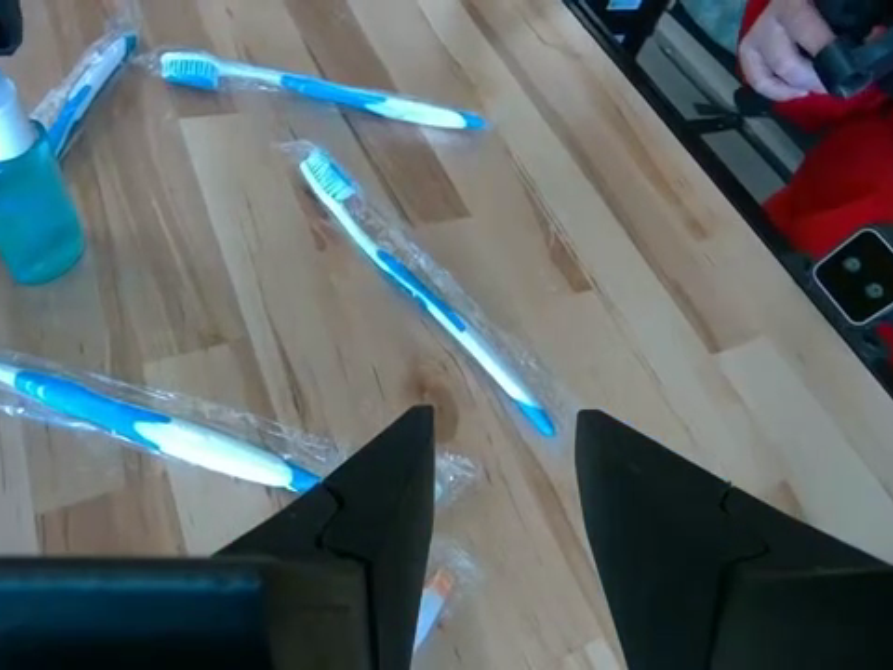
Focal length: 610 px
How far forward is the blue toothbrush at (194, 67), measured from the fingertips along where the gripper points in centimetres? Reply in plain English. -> 26.5 centimetres.
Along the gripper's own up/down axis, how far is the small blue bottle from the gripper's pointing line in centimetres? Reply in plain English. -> About 4.5 centimetres up.
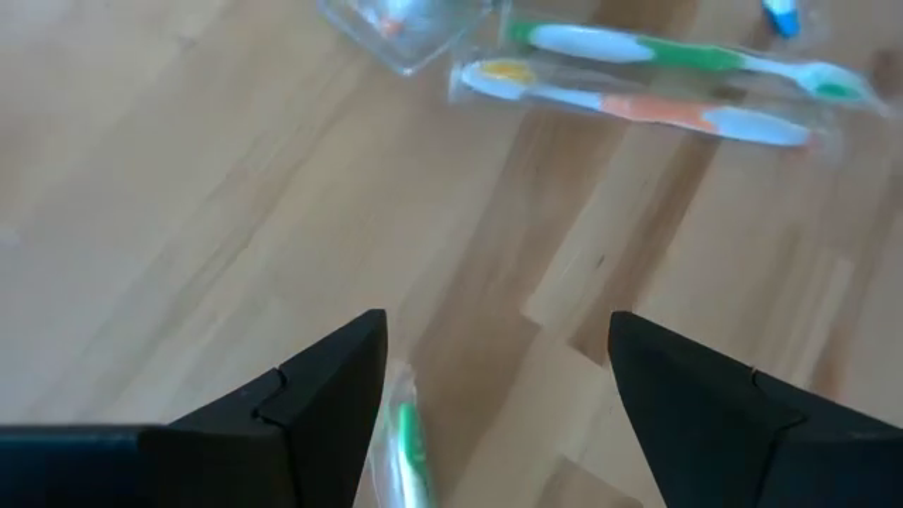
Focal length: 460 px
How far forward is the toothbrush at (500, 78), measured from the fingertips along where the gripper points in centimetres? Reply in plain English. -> 13.0 centimetres.
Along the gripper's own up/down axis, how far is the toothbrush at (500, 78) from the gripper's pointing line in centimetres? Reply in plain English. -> About 6.2 centimetres up.
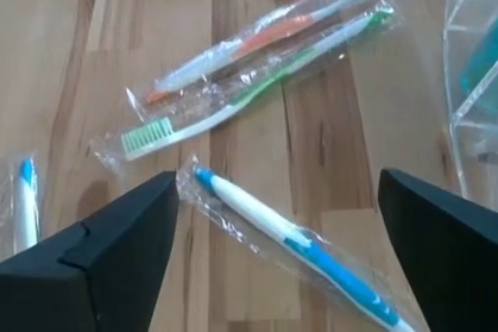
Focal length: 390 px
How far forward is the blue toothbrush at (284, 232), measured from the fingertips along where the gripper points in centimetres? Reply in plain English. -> 6.1 centimetres.
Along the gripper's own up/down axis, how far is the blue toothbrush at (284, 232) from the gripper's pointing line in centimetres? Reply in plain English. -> About 6.3 centimetres down.
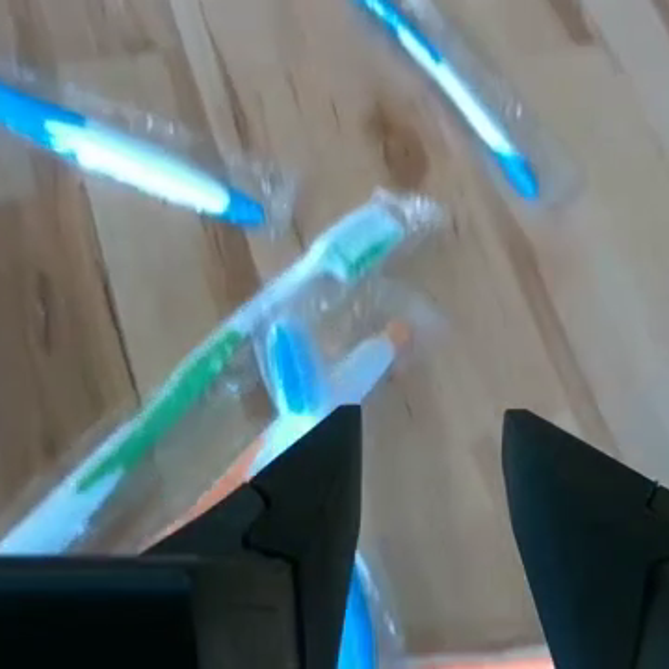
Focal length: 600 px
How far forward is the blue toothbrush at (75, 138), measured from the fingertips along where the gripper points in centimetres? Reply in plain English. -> 10.0 centimetres.
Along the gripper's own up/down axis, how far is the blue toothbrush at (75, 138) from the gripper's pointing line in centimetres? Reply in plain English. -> About 5.1 centimetres up.
